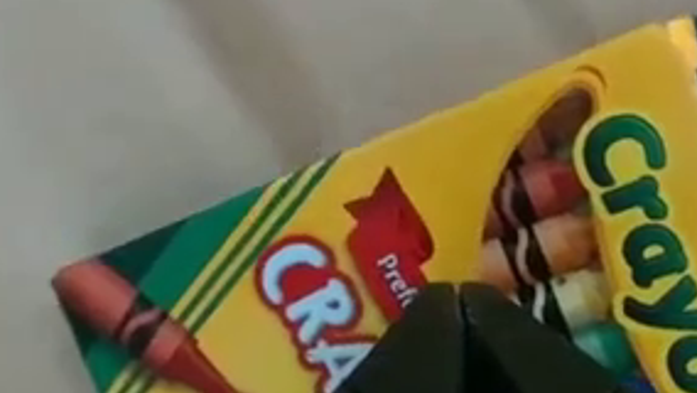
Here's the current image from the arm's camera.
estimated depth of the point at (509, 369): 0.082 metres.
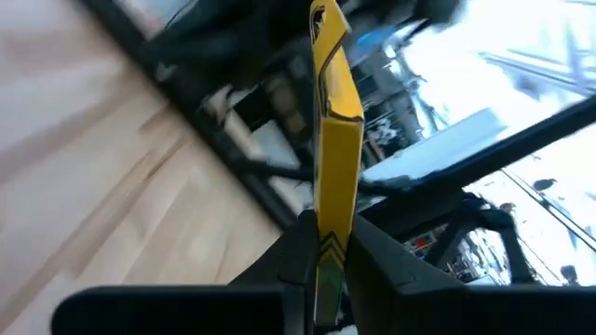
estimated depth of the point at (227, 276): 0.366 metres.
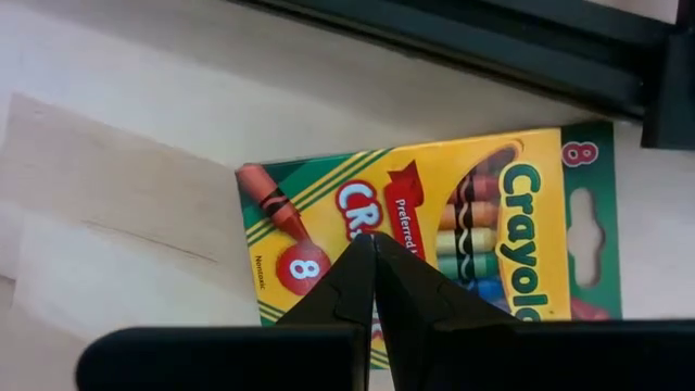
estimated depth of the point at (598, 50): 0.085 metres.
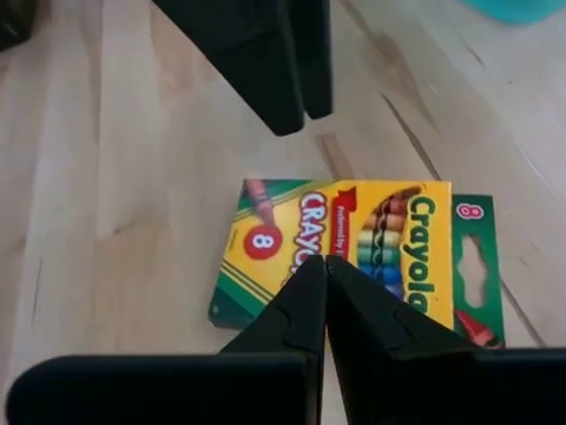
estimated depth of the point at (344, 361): 0.089 metres.
